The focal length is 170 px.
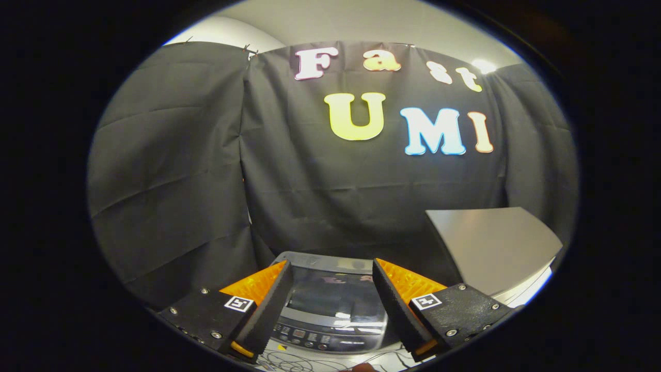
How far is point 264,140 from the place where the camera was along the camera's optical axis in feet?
2.582

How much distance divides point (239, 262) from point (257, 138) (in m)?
0.755

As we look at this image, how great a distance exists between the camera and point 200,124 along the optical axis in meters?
0.526

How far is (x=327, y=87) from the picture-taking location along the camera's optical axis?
0.775 m

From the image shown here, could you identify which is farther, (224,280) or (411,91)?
(411,91)

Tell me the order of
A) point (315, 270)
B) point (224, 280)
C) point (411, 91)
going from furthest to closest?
point (411, 91), point (224, 280), point (315, 270)

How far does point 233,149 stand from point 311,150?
41.8 centimetres

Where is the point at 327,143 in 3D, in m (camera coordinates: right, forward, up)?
(-0.039, 0.851, 0.295)

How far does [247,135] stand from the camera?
0.763 m

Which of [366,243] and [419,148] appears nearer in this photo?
[419,148]

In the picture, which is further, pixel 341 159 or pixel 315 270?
pixel 341 159

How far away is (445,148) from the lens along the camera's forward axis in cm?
75.6

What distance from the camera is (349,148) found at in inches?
33.74

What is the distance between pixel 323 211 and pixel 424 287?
2.720 ft

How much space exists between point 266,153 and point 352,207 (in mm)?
561

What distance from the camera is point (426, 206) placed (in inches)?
33.59

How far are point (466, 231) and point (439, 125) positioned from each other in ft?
2.552

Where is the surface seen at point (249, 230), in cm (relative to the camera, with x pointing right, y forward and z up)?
(-46.2, 81.3, -23.3)

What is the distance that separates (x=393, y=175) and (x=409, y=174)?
3.60 inches

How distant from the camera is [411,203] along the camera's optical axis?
2.839 feet

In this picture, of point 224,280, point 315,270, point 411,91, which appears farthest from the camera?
point 411,91

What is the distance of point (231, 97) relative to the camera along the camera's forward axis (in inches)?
25.76

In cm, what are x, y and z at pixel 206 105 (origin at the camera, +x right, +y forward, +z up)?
(-62.5, 52.5, 49.1)
